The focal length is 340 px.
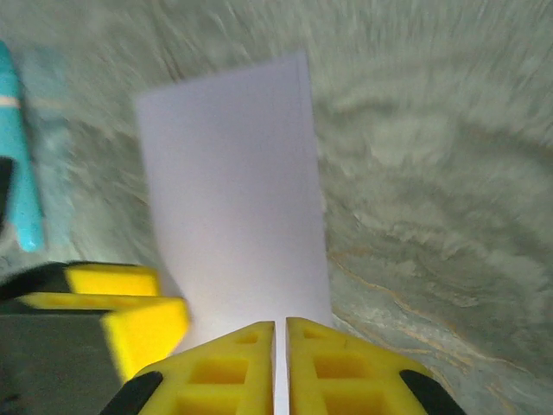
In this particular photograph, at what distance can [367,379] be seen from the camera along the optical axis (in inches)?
2.40

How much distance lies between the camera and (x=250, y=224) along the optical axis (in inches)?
5.82

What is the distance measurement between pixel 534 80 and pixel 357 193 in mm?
53

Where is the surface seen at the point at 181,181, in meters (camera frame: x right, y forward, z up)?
(-0.051, 0.180, 0.014)

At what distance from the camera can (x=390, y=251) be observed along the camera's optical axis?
10.5 cm

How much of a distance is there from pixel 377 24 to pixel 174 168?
12.6 cm

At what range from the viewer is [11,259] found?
1.930ft

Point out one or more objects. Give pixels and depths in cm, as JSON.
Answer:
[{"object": "paper", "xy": [234, 199], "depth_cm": 15.2}]

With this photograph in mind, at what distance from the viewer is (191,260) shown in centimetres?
18.7

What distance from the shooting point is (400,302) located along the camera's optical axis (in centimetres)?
10.5

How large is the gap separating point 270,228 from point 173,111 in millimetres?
85

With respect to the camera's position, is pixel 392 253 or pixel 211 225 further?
pixel 211 225

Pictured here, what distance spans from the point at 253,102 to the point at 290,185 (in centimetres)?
3.7

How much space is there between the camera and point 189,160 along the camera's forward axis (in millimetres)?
171

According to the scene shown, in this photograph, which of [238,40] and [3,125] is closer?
[238,40]

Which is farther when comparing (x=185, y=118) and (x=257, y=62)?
(x=185, y=118)

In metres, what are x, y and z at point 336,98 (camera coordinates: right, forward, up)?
(0.019, 0.109, 0.035)

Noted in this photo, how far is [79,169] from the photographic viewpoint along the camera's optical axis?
0.291 metres
